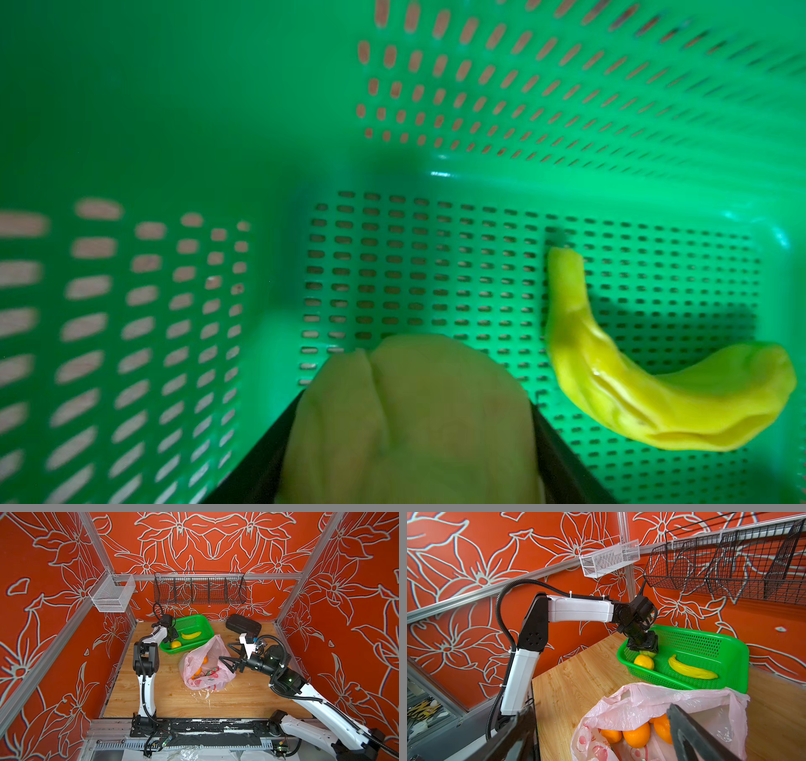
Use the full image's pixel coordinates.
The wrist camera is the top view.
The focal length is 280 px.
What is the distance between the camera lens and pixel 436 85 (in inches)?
3.53

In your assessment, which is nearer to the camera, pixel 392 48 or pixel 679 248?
pixel 392 48

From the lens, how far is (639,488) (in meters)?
0.158

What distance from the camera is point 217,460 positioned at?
0.360 feet

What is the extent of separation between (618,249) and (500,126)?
0.102m

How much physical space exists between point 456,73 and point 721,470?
261mm

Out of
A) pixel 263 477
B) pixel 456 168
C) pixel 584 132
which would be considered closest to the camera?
pixel 263 477

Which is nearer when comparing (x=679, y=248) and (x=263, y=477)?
(x=263, y=477)

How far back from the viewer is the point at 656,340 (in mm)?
161

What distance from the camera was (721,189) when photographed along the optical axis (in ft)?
0.469

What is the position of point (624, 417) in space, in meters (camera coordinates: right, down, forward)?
(0.092, 0.071, 0.122)

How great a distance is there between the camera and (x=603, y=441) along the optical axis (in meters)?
0.153

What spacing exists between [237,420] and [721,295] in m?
0.266

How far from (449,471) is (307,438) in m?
0.034

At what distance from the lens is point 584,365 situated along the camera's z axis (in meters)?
0.124

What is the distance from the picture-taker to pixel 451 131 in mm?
112

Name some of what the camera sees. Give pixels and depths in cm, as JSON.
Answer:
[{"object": "pale yellow-green fruit", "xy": [414, 419], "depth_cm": 6.9}]

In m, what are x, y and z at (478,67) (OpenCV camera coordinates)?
(0.020, -0.048, 0.082)
